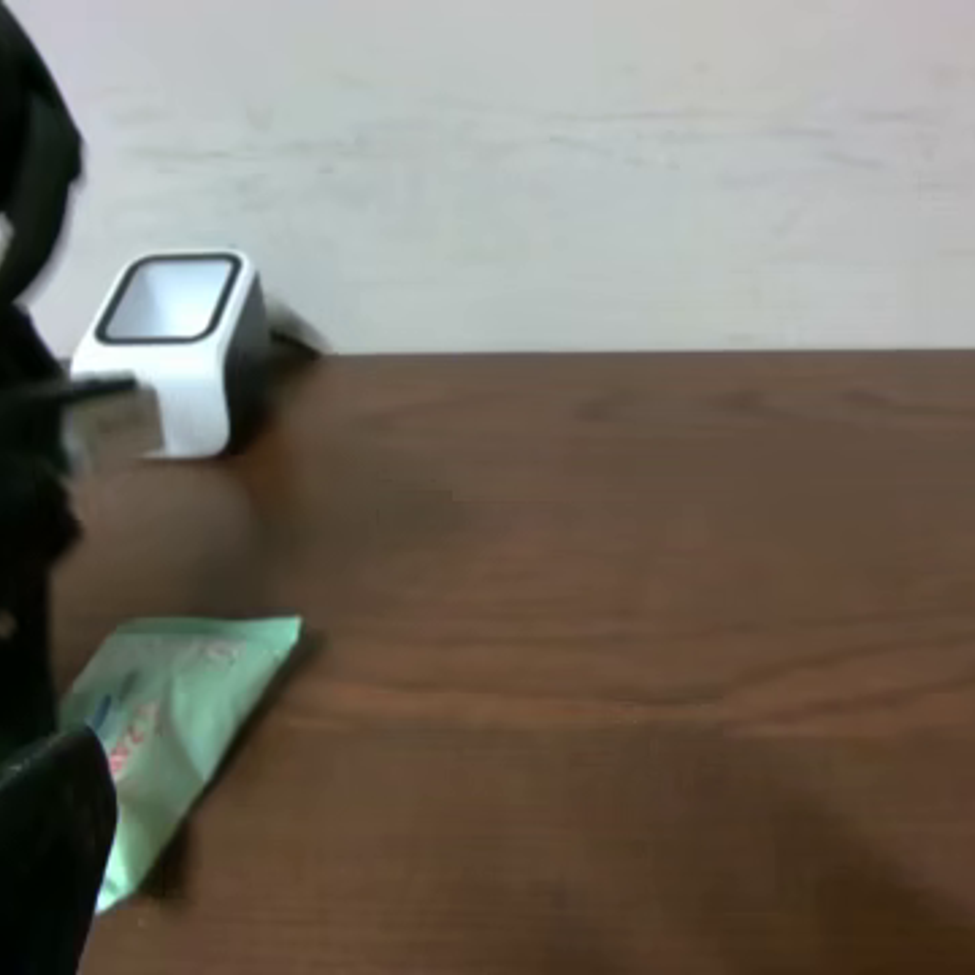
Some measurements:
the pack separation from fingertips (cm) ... 23.3
